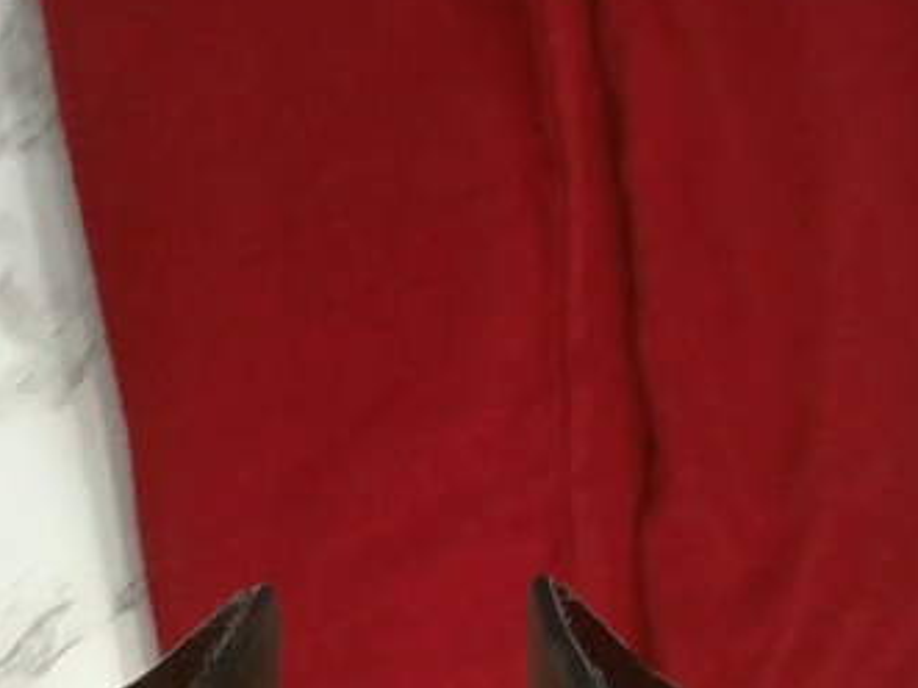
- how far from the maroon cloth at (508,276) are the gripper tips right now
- approx. 125 mm
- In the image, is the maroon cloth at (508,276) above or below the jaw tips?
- above
